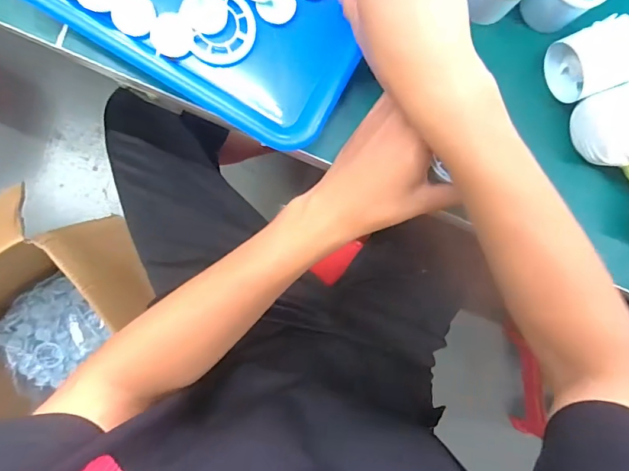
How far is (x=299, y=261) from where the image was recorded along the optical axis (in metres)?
0.323

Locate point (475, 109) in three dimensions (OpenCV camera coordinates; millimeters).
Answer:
(104, -80, 264)

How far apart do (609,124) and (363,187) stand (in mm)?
214

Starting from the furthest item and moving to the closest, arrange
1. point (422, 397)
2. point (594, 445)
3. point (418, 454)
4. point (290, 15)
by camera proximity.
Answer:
point (422, 397) > point (290, 15) > point (418, 454) > point (594, 445)

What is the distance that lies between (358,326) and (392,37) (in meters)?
0.390

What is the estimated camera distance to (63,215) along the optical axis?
109.2cm

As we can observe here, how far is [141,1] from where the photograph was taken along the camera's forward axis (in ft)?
1.123

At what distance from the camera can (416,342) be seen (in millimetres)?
558

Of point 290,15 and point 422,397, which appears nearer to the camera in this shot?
point 290,15

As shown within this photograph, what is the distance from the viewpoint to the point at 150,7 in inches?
13.50

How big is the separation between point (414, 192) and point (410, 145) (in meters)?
0.037

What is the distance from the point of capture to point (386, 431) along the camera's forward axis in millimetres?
323

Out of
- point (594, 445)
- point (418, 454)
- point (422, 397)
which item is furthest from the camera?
point (422, 397)

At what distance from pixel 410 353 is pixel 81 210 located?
0.936 m

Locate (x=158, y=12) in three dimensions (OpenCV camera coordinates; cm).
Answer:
(-11.9, -17.3, 34.4)

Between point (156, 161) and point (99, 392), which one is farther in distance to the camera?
point (156, 161)

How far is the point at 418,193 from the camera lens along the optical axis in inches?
12.52

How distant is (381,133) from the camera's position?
0.308 meters

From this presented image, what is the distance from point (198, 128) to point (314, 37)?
0.353 meters

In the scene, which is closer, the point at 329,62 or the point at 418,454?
the point at 418,454

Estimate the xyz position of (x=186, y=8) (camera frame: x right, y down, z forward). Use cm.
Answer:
(-9.8, -17.6, 34.2)

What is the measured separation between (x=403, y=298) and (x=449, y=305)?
0.066m

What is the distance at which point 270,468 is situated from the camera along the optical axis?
0.949 ft
